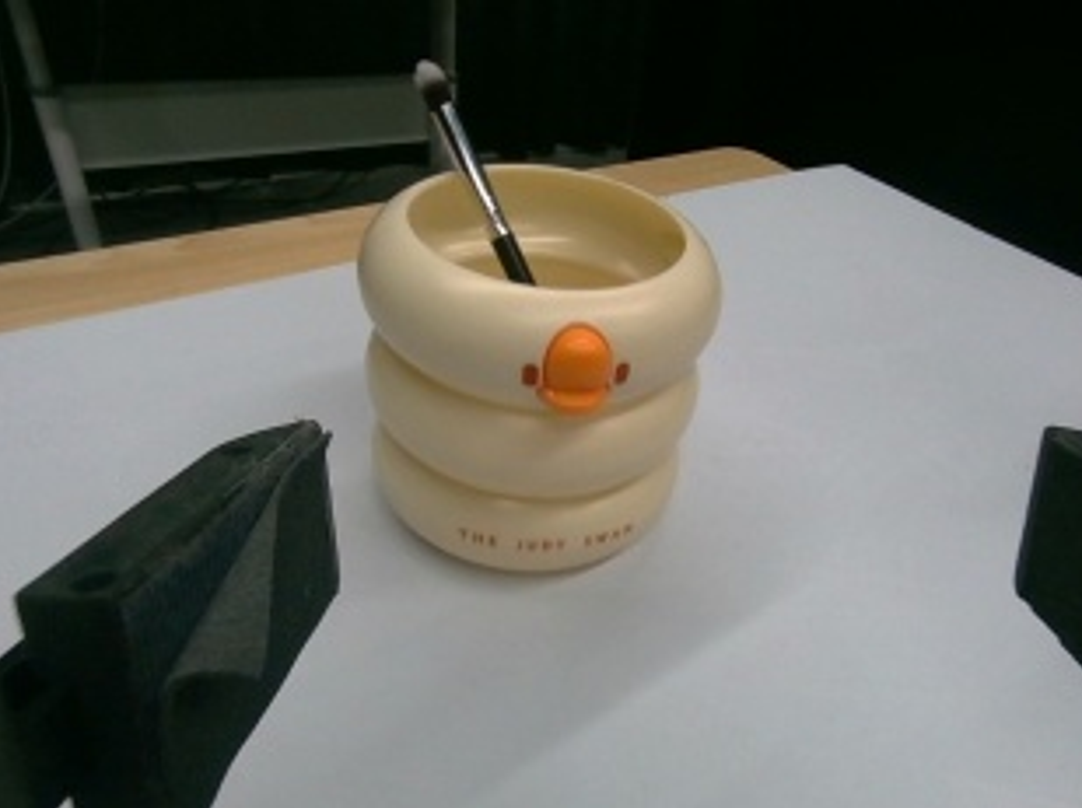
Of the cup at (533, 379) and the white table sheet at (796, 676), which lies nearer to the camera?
The cup
